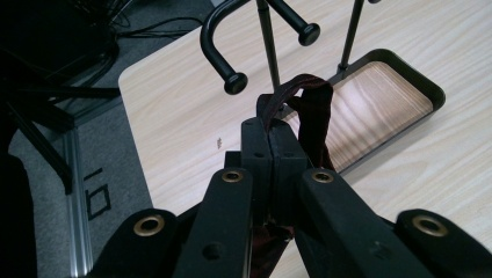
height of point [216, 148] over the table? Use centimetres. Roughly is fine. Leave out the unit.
0
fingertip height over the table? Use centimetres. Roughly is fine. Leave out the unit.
19
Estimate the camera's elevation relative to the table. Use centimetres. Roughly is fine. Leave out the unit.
29
